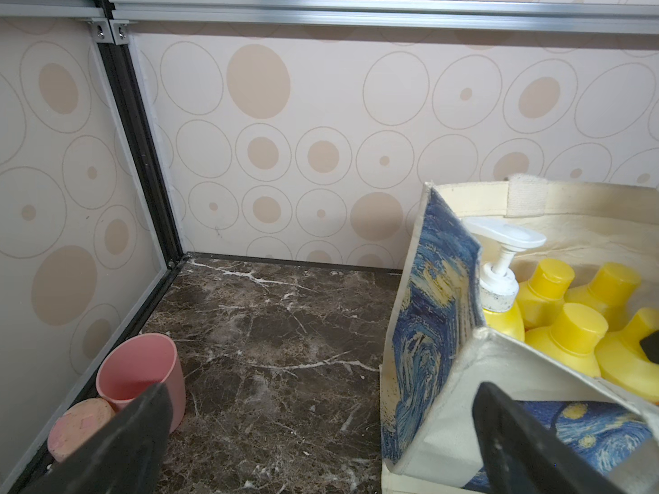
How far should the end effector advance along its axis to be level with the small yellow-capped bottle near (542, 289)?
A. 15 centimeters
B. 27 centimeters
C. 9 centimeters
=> A
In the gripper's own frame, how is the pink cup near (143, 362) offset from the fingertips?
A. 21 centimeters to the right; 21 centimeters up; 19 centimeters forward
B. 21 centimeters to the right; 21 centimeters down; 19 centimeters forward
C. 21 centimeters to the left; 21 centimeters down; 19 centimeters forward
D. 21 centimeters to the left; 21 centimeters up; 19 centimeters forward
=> C
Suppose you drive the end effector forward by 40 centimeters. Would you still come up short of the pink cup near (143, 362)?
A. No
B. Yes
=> A
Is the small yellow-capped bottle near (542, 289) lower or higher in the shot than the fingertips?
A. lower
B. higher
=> B
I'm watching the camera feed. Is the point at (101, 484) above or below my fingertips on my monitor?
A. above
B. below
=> B
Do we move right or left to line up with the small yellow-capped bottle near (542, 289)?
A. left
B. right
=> B
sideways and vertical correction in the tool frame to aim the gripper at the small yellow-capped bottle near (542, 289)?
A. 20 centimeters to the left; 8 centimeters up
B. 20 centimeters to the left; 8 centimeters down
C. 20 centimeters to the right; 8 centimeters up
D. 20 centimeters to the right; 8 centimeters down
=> D
